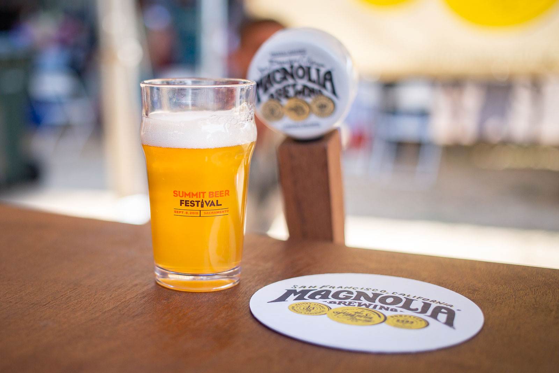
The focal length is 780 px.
d(the pint glass at column 197, row 177, the beer tap handle at column 312, row 187) (cm)	13.0
direct distance the point at column 319, row 231–the point at column 160, row 194 (cm)	14.5
closer one (the beer tap handle at column 312, row 187, the pint glass at column 197, row 177)	pint glass
depth reading for the point at column 160, row 194 (cm)	38.7
